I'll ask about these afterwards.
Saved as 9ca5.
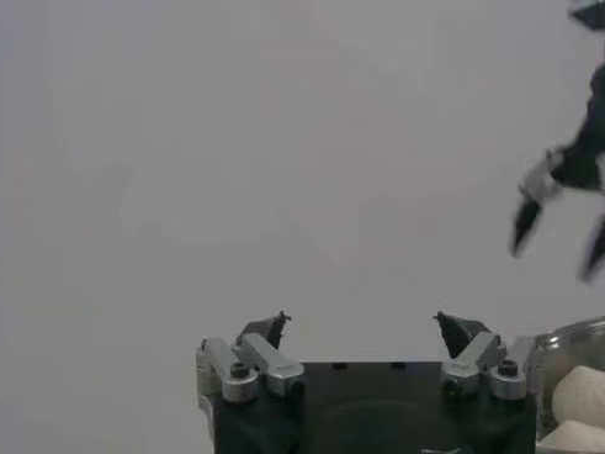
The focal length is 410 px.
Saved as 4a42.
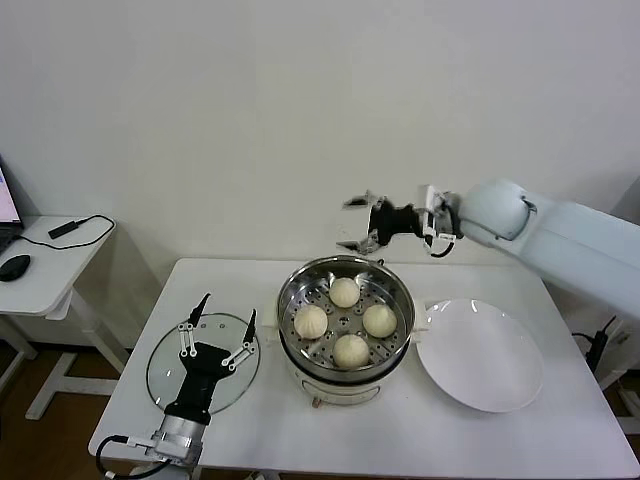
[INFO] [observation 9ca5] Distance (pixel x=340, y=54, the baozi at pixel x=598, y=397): 567 mm.
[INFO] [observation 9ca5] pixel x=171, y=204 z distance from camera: 611 mm.
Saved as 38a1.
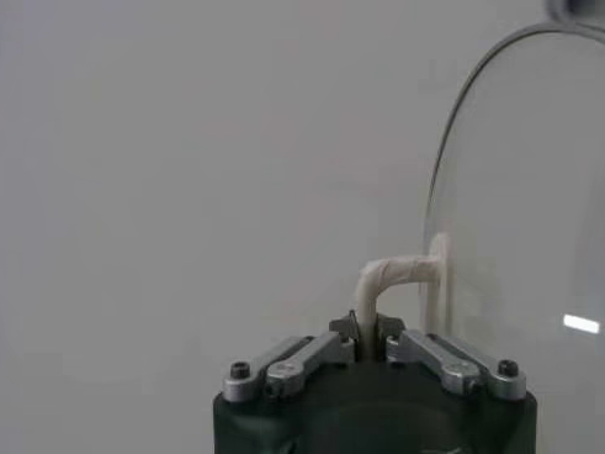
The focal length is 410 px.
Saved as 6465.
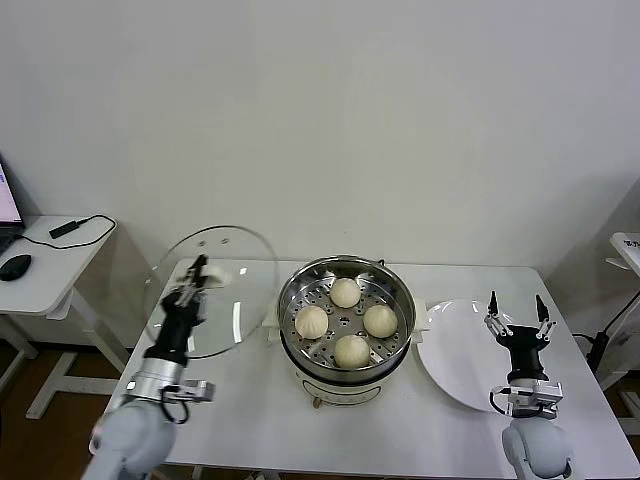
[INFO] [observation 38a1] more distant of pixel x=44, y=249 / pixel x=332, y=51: Pixel x=44, y=249.
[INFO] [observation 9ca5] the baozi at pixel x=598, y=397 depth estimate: 337 mm.
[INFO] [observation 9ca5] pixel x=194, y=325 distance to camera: 595 mm.
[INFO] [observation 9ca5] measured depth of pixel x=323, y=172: 623 mm.
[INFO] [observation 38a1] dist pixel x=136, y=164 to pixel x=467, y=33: 481 mm.
